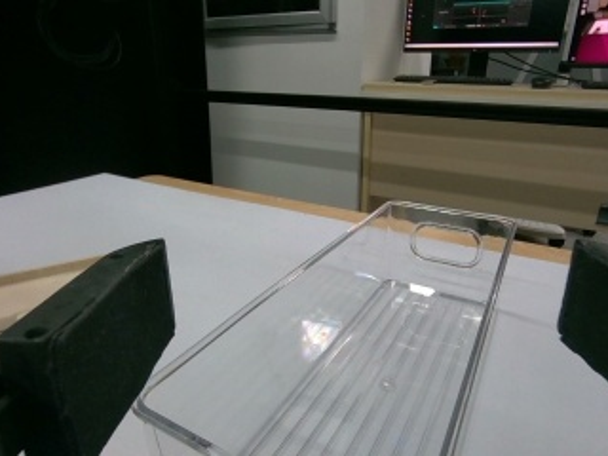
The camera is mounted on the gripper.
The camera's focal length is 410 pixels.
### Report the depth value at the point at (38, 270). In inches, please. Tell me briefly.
14.6 in.

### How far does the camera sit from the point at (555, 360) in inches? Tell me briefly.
Depth: 10.0 in.

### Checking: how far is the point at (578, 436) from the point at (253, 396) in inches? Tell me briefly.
~6.6 in

